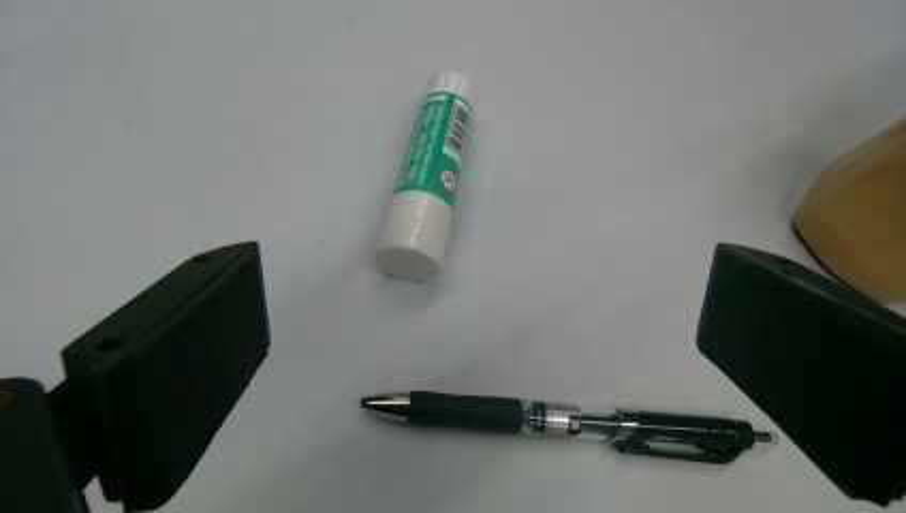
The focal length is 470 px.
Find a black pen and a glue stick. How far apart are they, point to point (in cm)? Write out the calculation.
Black pen: at (680, 437), depth ≈ 16.4 cm
Glue stick: at (419, 208), depth ≈ 17.3 cm
Difference in the image plane ≈ 12.4 cm
Depth difference = 17.3 − 16.4 = 0.9 cm
Total distance = √(difference in the image plane² + depth difference²) = √(12.4² + 0.9²) = 12.4 cm
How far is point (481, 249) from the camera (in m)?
0.196
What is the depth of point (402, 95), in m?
0.232
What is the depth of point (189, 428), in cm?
7.3
